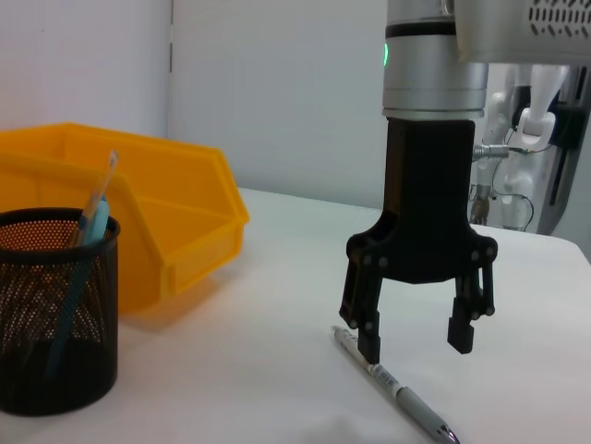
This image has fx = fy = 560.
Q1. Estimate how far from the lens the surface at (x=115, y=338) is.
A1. 0.360 metres

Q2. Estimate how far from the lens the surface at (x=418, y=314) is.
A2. 0.502 metres

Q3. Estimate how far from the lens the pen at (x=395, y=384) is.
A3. 0.375 metres

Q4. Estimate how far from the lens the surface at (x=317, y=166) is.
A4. 0.852 metres

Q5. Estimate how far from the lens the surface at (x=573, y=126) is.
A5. 1.841 metres

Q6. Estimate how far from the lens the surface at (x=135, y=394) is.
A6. 0.356 metres

